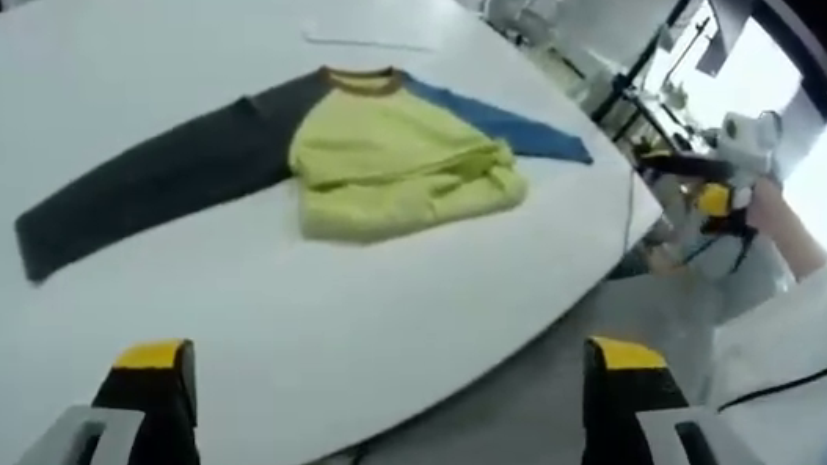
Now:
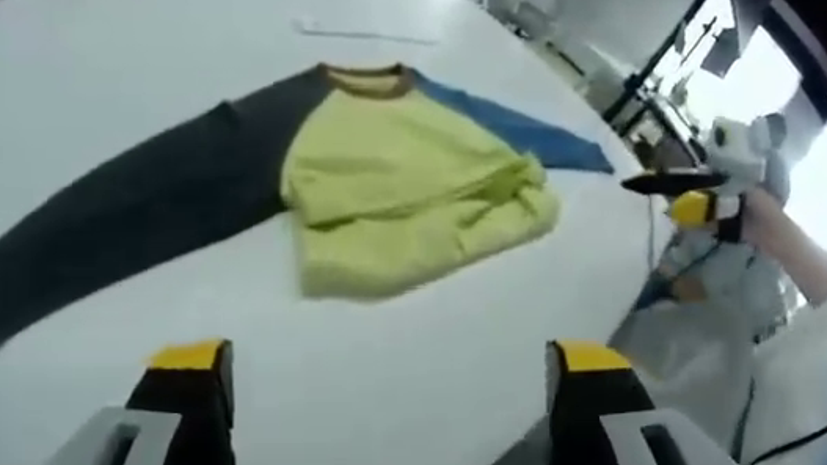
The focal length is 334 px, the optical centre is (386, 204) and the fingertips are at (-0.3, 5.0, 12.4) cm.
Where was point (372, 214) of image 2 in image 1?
[360, 181]
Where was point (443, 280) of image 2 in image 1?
[417, 235]
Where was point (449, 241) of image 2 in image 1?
[423, 204]
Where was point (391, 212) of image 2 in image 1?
[375, 180]
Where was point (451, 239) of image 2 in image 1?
[424, 203]
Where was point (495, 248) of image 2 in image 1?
[464, 214]
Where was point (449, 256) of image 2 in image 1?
[421, 216]
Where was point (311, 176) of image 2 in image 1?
[313, 153]
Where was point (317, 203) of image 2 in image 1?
[317, 171]
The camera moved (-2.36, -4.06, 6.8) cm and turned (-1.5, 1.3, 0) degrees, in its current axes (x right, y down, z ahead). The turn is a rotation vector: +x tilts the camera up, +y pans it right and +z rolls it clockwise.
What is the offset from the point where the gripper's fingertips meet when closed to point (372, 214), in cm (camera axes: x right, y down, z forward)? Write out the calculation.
Same point in image 1: (360, 181)
Lens distortion: small
With the camera's turn undone = (360, 181) rotated by (1.5, -1.3, 0) degrees = (352, 172)
Parallax in y = 172 − 214 = -42 px
Pixels from centre = 172 − 204 = -32 px
Depth = (focal length × move down − pixels from centre × move ahead) ÷ parallax = (334 × (-4.06) − (-32) × 6.8) ÷ (-42) = (-1356.04 − (-217.6)) ÷ (-42) = -1138.44 ÷ (-42) = 27.1 cm
Right of the camera = (x − centre x) × depth ÷ focal length = (372 − 386) × 27.1 ÷ 334 = -1.1 cm
Down from the camera = (y − centre y) × depth ÷ focal length = (214 − 204) × 27.1 ÷ 334 = 0.8 cm
Offset = (right, down, depth) − fingertips = (-1.1, 0.8, 27.1) − (-0.3, 5.0, 12.4) = (-0.8, -4.2, 14.7) cm
Between the fingers? no
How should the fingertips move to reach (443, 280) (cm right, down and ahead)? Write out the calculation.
Same point in image 1: (417, 235)
Lens distortion: small
With the camera's turn undone = (417, 235) rotated by (1.5, -1.3, 0) degrees = (409, 226)
Parallax in y = 226 − 280 = -54 px
Pixels from centre = 226 − 204 = 22 px
Depth = (focal length × move down − pixels from centre × move ahead) ÷ parallax = (334 × (-4.06) − 22 × 6.8) ÷ (-54) = (-1356.04 − 149.6) ÷ (-54) = -1505.64 ÷ (-54) = 27.9 cm
Right of the camera ≈ 4.9 cm
Down from the camera ≈ 6.6 cm
Offset = (right, down, depth) − fingertips = (4.9, 6.6, 27.9) − (-0.3, 5.0, 12.4) = (5.2, 1.6, 15.5) cm
Between the fingers? no
